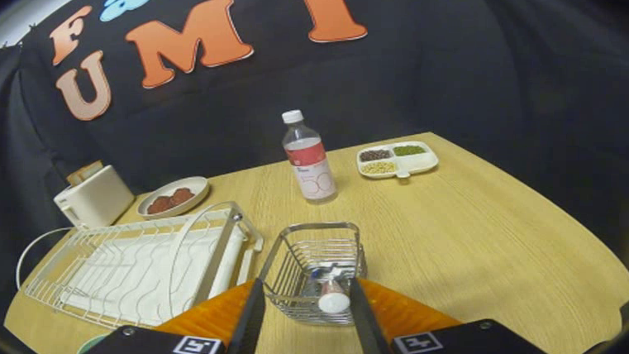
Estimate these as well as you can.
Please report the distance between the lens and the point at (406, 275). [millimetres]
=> 297 mm.
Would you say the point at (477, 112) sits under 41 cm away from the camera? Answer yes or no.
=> No.
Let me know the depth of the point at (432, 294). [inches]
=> 10.2 in.
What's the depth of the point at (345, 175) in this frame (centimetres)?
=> 56.1 cm.
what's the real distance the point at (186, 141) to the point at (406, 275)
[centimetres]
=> 71.4 cm.
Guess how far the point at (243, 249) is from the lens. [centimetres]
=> 39.3 cm.
